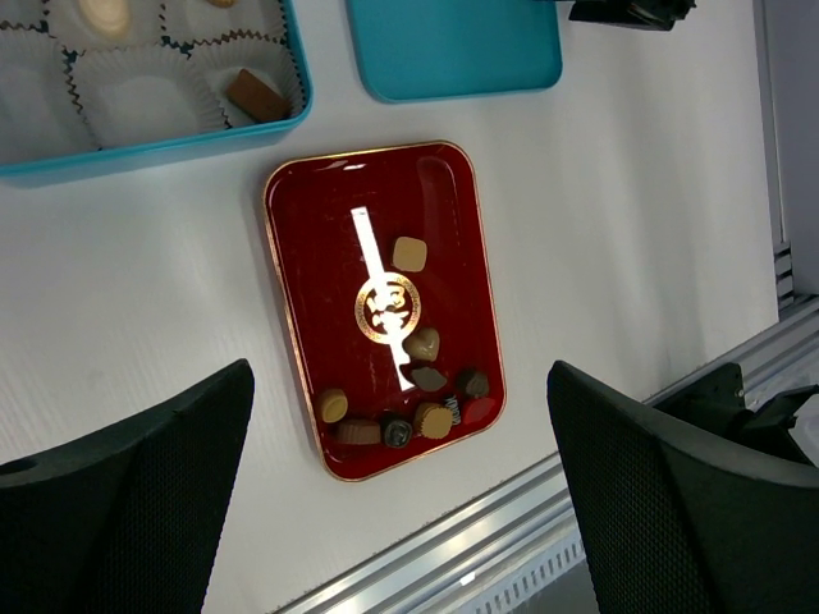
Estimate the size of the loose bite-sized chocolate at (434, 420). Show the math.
Physical size: about 2.9 cm
Endpoints: (428, 438), (440, 404)
Size in pixels = sqrt((440 - 428)^2 + (438 - 404)^2) = 36 px
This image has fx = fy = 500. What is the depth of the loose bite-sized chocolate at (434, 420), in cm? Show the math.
Depth = focal length * physical size / size in pixels = 500 * 2.9 / 36 = 40.3 cm
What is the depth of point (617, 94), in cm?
48.0
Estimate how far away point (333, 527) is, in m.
0.40
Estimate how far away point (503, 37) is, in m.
0.42
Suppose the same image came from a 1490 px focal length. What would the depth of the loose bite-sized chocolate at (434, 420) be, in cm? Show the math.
Depth = focal length * physical size / size in pixels = 1490 * 2.9 / 36 = 120.0 cm
